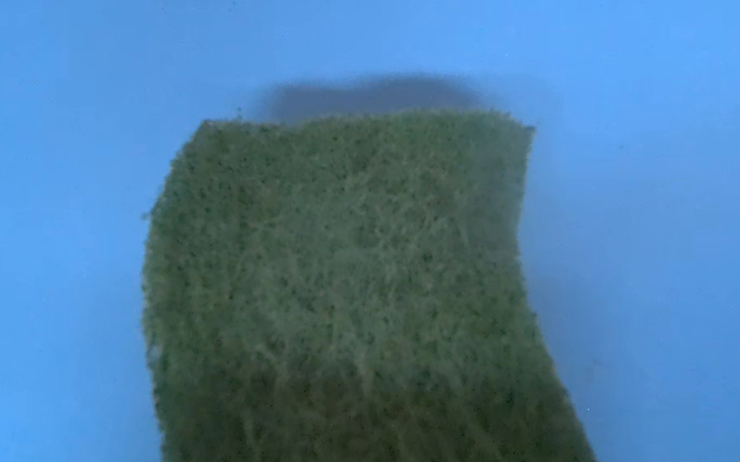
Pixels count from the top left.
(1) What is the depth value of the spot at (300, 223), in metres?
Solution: It's about 0.095 metres away.
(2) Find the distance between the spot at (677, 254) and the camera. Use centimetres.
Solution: It's 11.6 centimetres away.
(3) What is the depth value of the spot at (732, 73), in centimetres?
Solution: That's 13.2 centimetres.
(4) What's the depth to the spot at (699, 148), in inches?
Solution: The camera is 4.9 inches from the spot at (699, 148).
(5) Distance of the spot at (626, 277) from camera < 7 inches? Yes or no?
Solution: yes
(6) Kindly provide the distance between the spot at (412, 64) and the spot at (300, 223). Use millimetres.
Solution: It comes to 61 millimetres.
